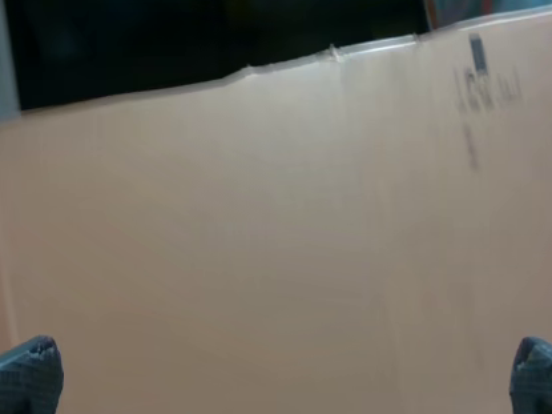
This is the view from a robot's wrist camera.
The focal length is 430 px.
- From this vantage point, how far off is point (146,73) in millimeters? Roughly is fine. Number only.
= 2511
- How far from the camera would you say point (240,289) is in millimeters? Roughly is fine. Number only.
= 748
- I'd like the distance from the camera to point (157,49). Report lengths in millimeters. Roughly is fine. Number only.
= 2516
